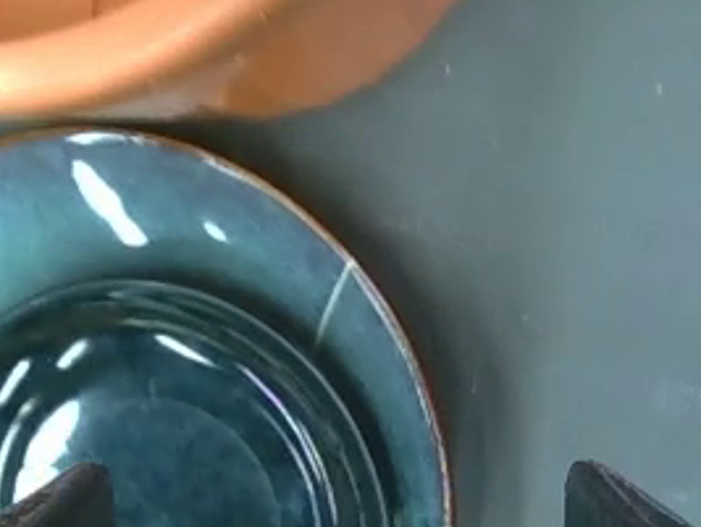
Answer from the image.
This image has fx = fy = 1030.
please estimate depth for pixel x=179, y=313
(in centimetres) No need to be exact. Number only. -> 30
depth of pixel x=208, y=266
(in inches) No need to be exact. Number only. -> 12
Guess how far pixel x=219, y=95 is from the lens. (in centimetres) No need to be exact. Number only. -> 24
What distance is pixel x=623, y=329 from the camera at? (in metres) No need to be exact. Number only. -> 0.28
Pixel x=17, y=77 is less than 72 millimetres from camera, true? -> Nope
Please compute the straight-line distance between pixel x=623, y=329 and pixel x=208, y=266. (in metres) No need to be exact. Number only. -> 0.12
